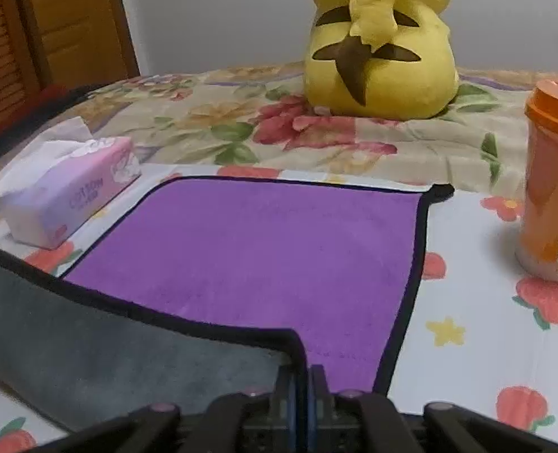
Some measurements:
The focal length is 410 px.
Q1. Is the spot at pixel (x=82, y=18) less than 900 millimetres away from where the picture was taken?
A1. No.

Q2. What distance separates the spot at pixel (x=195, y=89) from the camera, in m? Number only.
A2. 0.886

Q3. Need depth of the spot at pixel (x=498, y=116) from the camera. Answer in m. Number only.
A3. 0.571

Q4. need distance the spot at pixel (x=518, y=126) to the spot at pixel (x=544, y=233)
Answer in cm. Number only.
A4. 36.1

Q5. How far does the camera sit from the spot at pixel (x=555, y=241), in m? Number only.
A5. 0.246

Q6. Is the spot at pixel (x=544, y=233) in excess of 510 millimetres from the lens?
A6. No.

